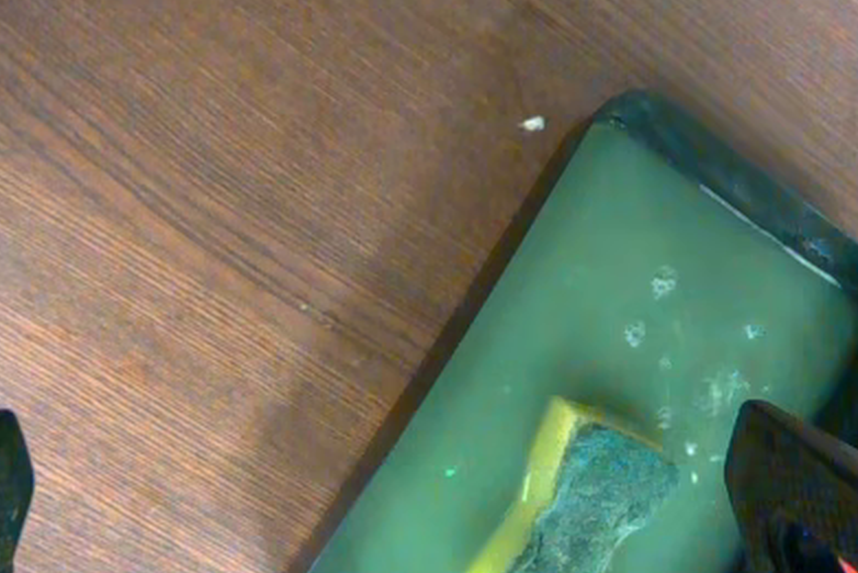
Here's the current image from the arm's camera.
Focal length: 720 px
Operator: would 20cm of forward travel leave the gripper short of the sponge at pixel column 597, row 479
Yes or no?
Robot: No.
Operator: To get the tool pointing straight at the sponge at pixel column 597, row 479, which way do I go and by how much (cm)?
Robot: right 8.8 and down 15.9
